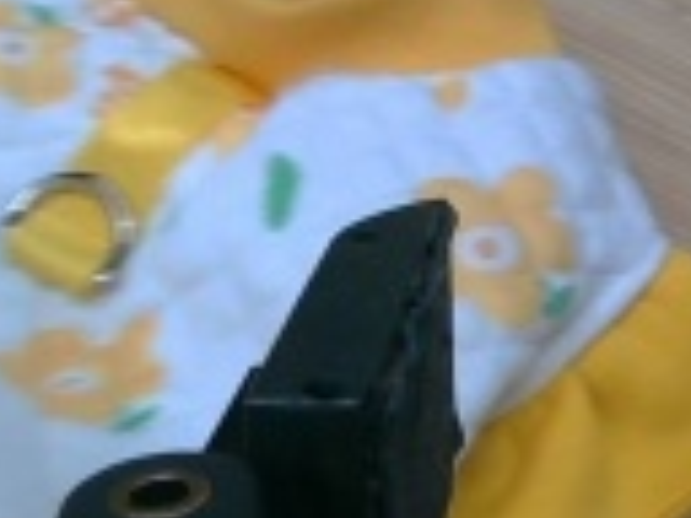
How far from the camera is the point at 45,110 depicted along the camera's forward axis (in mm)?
227

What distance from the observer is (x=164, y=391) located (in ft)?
0.622

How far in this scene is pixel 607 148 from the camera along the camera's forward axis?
0.659ft

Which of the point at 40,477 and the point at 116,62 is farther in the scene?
the point at 116,62

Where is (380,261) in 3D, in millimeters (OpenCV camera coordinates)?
(3, 0, 92)

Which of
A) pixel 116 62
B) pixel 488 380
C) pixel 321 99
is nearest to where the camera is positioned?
pixel 488 380

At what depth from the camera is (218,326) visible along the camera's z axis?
7.62 inches

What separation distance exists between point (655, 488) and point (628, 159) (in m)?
0.072

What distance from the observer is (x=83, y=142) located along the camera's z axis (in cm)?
22.1

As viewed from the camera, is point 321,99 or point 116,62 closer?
point 321,99

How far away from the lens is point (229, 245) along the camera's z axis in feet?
0.642

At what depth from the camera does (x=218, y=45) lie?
0.230 m

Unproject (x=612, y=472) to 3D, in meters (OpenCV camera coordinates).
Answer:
(0.040, 0.032, 0.173)

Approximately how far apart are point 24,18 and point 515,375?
12.5 cm

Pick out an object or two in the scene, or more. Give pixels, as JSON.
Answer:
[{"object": "small metal ring", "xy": [72, 218]}]

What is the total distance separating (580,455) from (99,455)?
71mm

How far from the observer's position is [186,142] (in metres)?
0.213

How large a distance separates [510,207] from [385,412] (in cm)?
11.2
